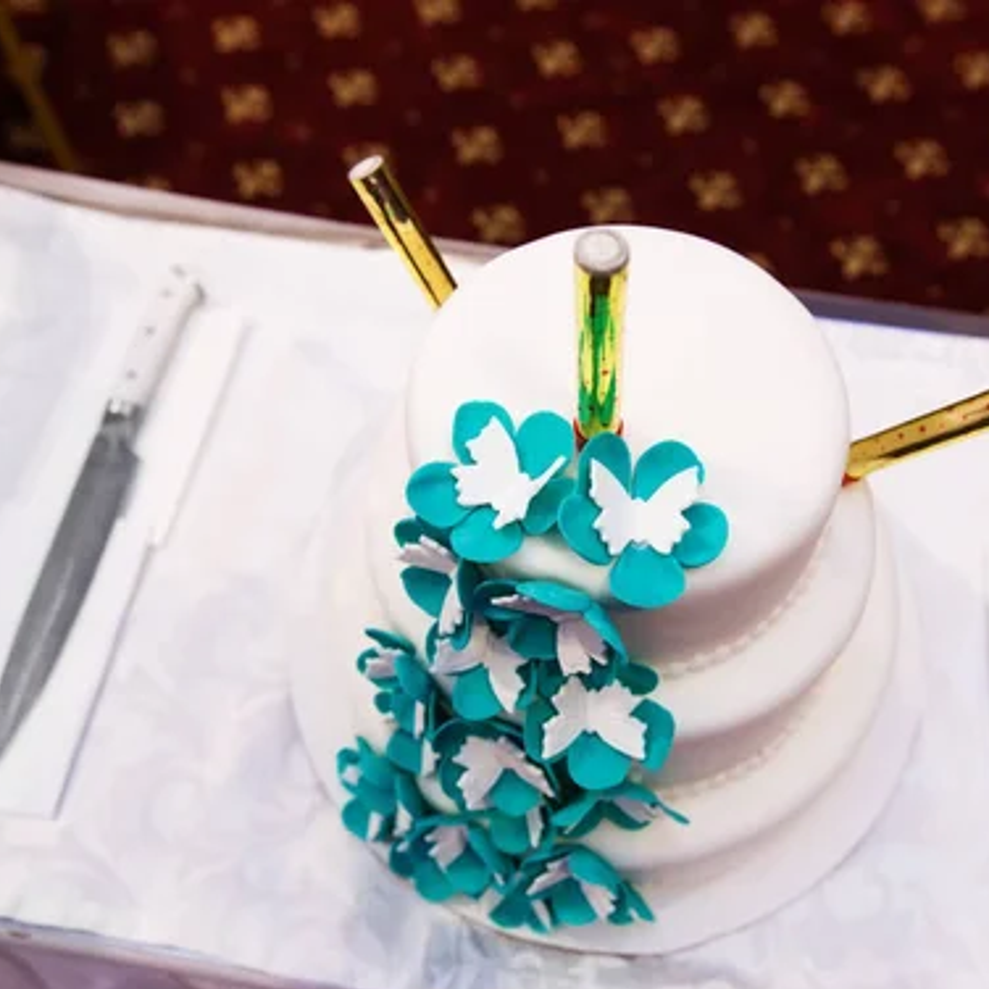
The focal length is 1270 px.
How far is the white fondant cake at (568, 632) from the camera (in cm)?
58.7
